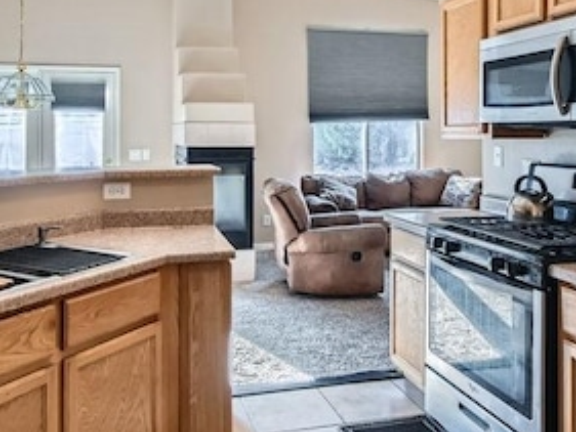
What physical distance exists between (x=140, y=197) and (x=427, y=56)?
18.4 feet

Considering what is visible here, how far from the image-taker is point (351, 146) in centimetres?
764

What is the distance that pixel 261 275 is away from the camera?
20.6 ft

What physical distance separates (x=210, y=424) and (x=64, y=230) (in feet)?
3.20

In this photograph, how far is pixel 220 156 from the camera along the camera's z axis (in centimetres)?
616

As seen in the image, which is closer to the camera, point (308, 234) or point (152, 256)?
point (152, 256)

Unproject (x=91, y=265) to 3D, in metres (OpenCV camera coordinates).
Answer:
(-0.66, 0.16, 2.17)

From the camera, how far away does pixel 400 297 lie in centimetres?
345

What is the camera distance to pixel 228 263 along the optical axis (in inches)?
99.5

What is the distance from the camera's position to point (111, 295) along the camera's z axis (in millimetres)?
2161

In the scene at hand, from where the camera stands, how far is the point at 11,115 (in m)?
6.47

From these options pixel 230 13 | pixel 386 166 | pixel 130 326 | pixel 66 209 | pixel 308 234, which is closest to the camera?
pixel 130 326

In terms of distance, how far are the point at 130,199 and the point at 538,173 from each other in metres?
1.93

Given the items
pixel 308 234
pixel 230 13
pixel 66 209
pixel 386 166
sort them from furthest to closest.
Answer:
pixel 386 166 → pixel 230 13 → pixel 308 234 → pixel 66 209

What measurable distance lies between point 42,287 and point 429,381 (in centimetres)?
191

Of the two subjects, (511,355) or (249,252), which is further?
(249,252)

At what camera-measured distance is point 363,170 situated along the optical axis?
7666 mm

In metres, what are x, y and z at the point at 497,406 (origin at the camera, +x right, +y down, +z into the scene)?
(0.78, 0.70, 2.58)

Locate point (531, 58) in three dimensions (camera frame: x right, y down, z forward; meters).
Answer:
(1.01, -0.66, 2.69)

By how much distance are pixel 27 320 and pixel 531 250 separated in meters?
1.66

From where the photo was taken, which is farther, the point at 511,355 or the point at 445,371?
the point at 445,371

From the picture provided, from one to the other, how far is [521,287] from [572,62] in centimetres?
87

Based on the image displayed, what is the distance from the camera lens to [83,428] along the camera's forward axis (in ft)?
6.94
